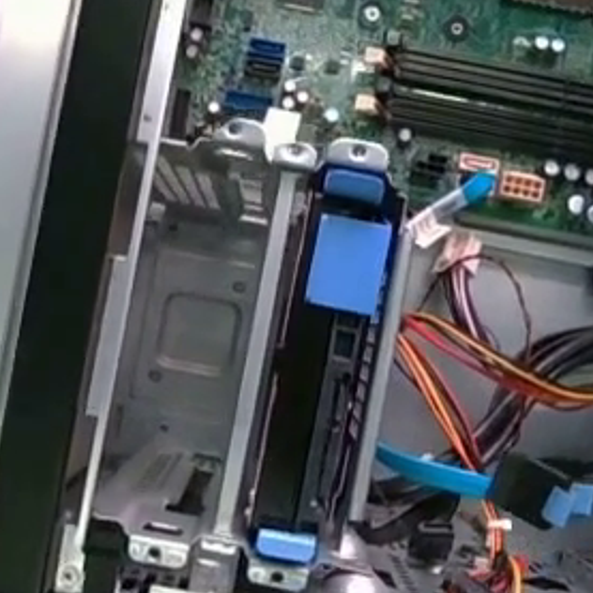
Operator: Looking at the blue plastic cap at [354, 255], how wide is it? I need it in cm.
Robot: That'd be about 2.2 cm.
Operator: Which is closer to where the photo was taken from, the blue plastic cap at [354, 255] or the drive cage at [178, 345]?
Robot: That would be the blue plastic cap.
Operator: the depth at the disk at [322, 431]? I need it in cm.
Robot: The camera is 25.2 cm from the disk at [322, 431].
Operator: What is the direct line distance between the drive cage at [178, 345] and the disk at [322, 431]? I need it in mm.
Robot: 166 mm or so.
